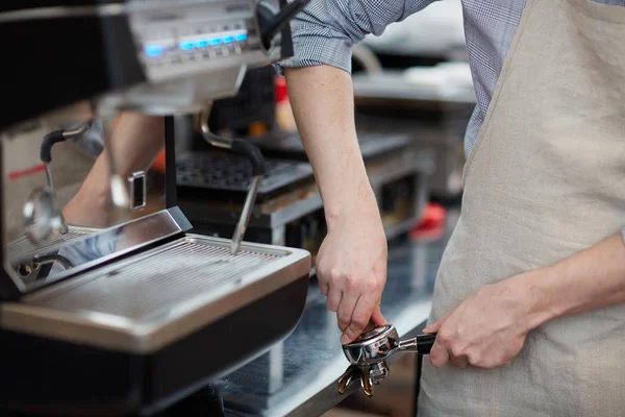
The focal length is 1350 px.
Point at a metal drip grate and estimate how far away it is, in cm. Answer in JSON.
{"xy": [158, 280], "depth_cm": 167.4}
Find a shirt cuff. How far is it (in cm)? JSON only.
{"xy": [319, 52], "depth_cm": 198.3}
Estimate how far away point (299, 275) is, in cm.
173.1
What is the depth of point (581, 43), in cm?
185.3
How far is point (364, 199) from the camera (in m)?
1.933
